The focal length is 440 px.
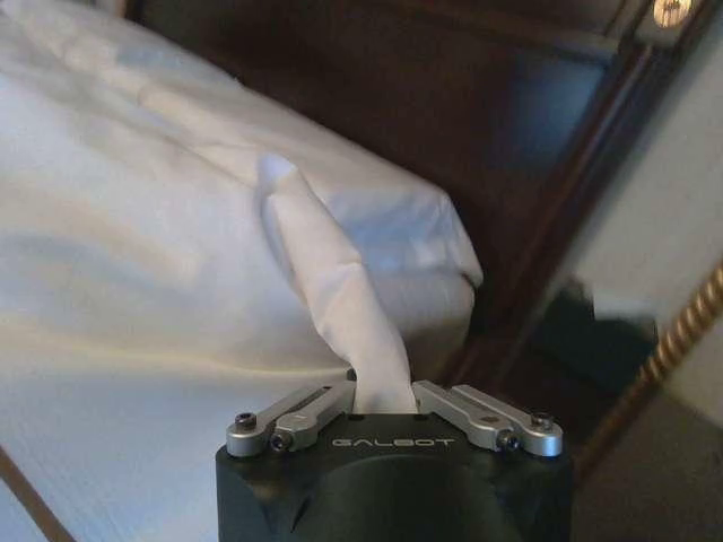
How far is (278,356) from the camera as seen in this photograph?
1.379 ft

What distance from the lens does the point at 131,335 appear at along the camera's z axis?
36.2 cm

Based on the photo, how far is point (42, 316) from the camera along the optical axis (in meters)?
0.34

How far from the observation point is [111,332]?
35.8cm

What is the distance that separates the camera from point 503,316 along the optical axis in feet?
2.27

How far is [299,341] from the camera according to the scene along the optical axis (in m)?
0.43

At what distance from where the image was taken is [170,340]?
372mm
